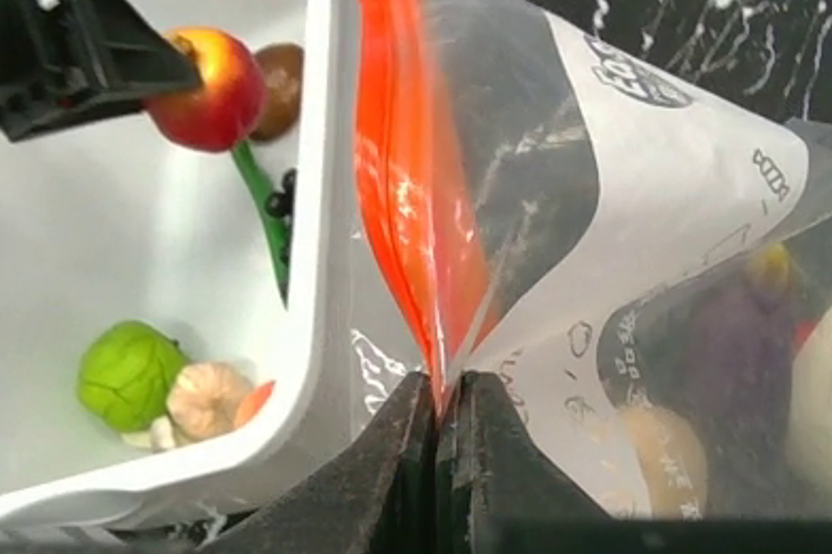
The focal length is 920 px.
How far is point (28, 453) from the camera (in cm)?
55.7
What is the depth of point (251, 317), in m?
0.610
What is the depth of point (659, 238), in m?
0.153
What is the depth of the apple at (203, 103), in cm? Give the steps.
Actual size ≈ 7.1 cm
Endpoints: (189, 148), (227, 35)
Apparent size = √((227 - 189)² + (148 - 35)²) = 119 px
Distance = focal length × actual size / apparent size = 920 × 7.1 / 119 = 54.9 cm
